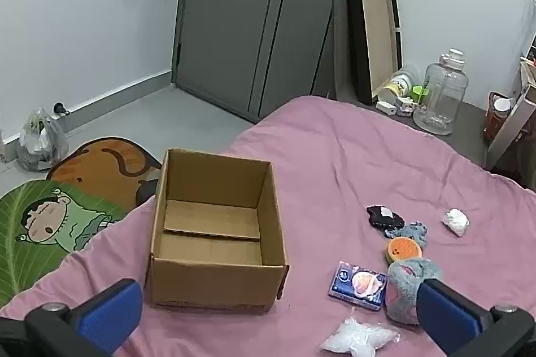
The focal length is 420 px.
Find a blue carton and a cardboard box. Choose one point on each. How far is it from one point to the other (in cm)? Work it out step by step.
Blue carton: pixel (358, 285), depth ≈ 54.2 cm
Cardboard box: pixel (217, 247), depth ≈ 57.3 cm
Offset across the image ≈ 19.7 cm
Depth offset = 57.3 − 54.2 = 3.1 cm
Total distance = √(offset across the image² + depth offset²) = √(19.7² + 3.1²) = 19.9 cm
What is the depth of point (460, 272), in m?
0.610
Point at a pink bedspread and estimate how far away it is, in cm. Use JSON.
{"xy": [528, 252], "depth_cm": 67.2}
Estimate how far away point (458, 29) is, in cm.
122.3
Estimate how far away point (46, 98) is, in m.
1.341
